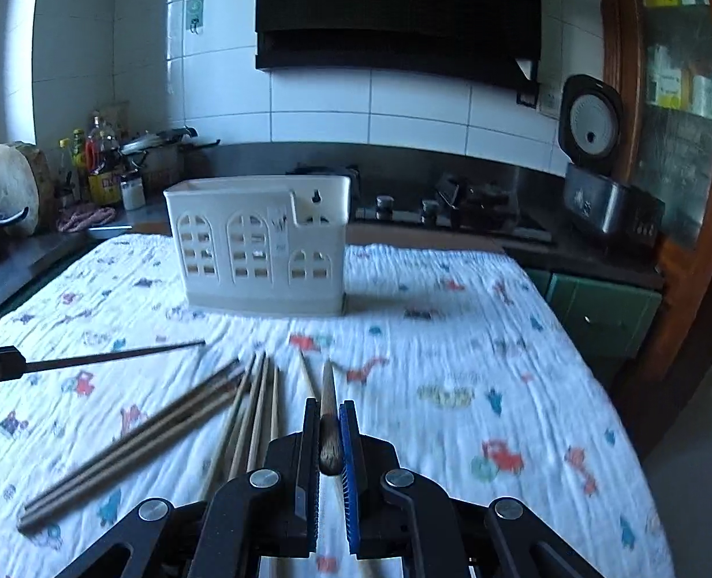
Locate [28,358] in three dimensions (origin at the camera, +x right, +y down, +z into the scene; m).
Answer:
(-0.380, 0.071, 0.277)

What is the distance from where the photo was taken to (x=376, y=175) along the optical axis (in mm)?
1148

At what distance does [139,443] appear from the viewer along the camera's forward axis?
215 millimetres

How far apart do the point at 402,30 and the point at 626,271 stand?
0.906 m

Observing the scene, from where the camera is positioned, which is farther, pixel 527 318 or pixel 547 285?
pixel 547 285

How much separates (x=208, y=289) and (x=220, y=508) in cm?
35.0

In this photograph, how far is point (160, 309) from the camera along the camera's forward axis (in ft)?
1.267

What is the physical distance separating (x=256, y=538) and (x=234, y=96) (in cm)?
128.9

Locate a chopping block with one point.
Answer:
(17, 183)

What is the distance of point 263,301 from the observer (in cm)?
38.0

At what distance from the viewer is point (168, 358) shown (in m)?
0.309

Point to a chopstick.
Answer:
(327, 384)

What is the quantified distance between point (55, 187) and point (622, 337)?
1616 mm

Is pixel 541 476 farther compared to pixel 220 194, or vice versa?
pixel 220 194

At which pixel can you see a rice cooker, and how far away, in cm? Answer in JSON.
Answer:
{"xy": [591, 159], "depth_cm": 91.5}

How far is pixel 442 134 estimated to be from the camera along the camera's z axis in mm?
1093

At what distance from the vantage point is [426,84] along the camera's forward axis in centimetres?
101.4

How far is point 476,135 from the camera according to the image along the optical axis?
1.084m

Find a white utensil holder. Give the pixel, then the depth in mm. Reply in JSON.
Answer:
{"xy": [263, 243], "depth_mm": 349}

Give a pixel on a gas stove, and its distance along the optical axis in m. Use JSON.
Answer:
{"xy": [470, 206], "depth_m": 0.891}

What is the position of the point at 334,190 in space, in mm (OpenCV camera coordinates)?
(-23, -109, 380)

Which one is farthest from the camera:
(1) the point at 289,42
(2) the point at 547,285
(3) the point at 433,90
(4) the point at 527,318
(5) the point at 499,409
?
(3) the point at 433,90
